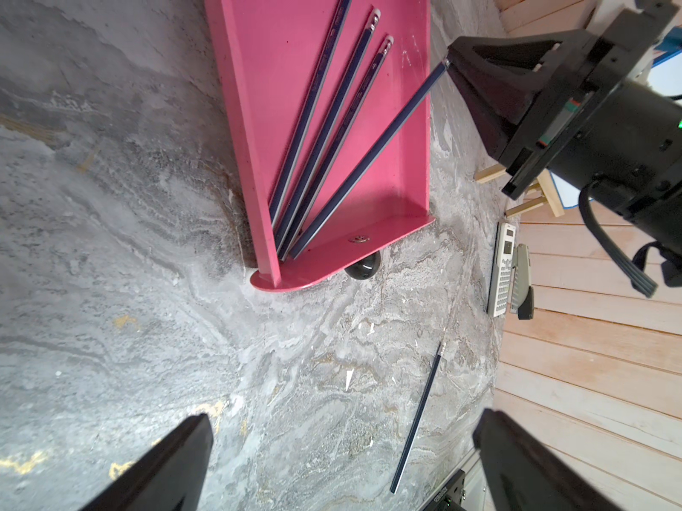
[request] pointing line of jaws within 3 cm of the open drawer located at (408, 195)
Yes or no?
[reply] No
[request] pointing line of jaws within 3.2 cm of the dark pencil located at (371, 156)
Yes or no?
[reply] No
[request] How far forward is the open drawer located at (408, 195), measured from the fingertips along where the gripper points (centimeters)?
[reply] 20 cm
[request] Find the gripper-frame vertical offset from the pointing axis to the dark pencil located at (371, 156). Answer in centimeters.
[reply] 6 cm up
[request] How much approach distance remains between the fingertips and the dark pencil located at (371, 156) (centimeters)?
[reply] 14 cm
